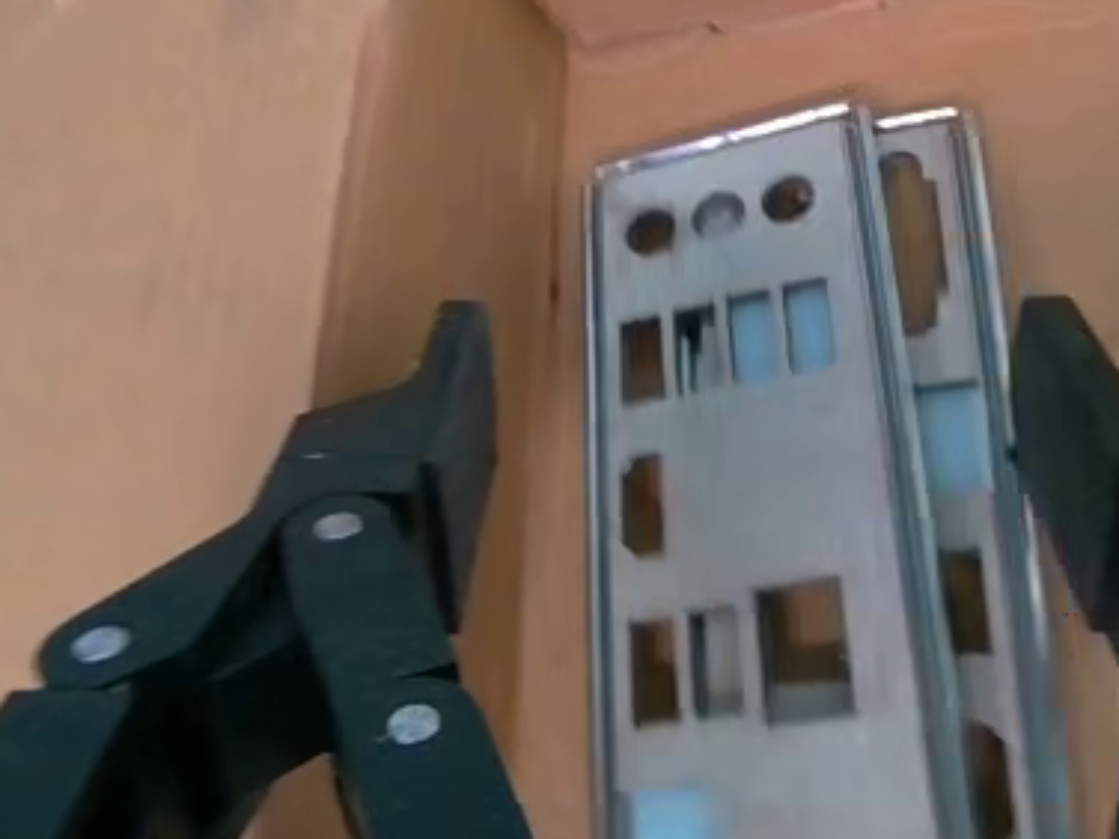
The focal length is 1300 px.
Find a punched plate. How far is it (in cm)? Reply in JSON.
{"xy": [781, 786], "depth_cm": 16.2}
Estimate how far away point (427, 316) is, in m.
0.171
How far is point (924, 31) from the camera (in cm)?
21.0
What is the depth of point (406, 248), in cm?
16.8
